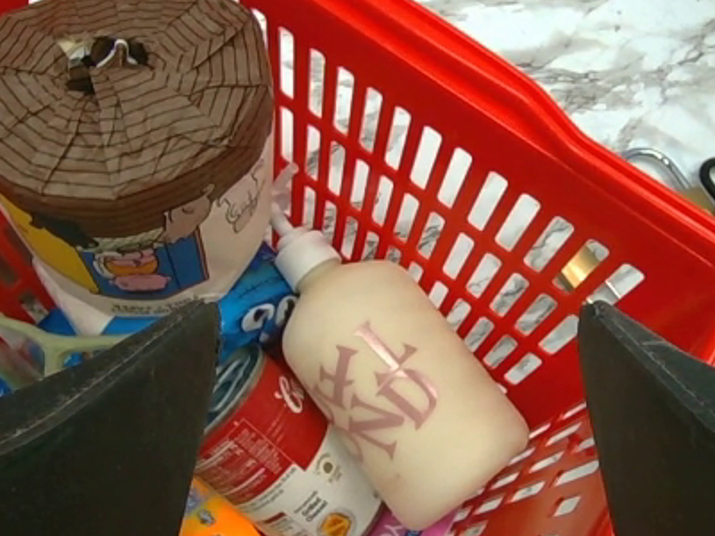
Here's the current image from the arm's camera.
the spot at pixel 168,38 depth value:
11 in.
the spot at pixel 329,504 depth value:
14 in.
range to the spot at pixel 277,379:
14 in.
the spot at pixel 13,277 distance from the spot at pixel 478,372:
10 in.
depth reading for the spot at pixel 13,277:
15 in.
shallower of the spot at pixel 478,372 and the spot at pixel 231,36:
The spot at pixel 231,36.
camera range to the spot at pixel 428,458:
12 in.
